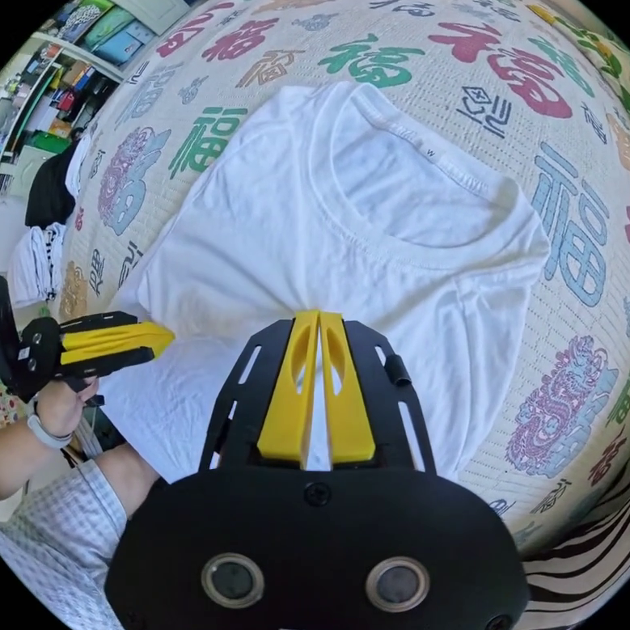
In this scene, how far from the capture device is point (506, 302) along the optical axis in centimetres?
15.0

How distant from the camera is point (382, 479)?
4.6 cm

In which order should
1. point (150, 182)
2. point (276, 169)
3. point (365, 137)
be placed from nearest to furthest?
point (365, 137)
point (276, 169)
point (150, 182)

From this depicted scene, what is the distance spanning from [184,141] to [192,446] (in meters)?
0.401

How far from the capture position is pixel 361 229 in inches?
6.82

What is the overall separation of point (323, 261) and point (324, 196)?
0.184 feet

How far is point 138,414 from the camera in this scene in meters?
0.282

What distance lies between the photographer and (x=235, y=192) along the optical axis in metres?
0.198

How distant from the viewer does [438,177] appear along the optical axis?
0.149m

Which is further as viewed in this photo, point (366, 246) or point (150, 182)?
point (150, 182)

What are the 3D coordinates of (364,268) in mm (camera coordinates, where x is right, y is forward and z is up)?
(39, 176, 37)

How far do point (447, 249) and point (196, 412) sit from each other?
31.4cm

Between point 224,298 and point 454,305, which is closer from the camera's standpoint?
point 454,305

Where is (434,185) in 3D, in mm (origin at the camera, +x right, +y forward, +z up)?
(96, 152, 105)

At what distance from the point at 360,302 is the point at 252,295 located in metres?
0.096

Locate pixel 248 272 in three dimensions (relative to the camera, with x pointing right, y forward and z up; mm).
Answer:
(-61, 201, 39)

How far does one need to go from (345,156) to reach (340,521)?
224 millimetres

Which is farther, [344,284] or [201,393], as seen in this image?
[201,393]

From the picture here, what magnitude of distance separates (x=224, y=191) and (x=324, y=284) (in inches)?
5.58

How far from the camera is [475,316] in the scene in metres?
0.158

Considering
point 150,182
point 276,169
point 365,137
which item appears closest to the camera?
point 365,137

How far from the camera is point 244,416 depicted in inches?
2.63

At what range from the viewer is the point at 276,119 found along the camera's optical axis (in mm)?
180
